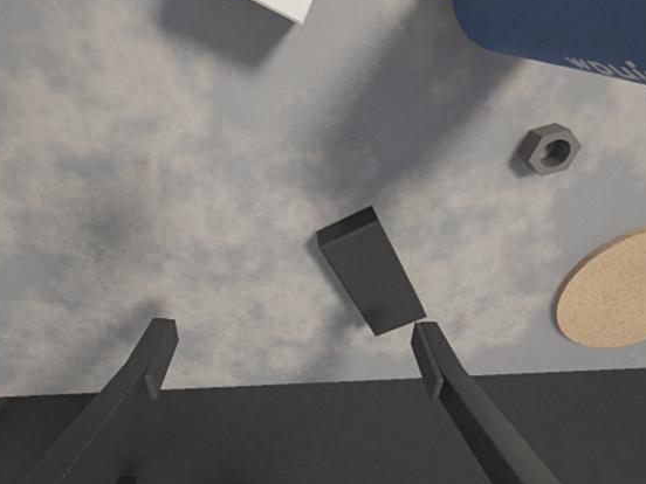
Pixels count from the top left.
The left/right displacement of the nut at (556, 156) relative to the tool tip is 118mm right.
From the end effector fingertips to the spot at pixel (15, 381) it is 211mm.
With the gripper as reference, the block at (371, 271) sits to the right.
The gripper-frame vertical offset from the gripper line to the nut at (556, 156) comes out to 63mm up.
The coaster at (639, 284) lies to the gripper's right.
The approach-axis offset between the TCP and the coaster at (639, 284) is 50mm.
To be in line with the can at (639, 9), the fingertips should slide 61mm right.
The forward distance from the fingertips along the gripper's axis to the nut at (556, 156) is 44mm.
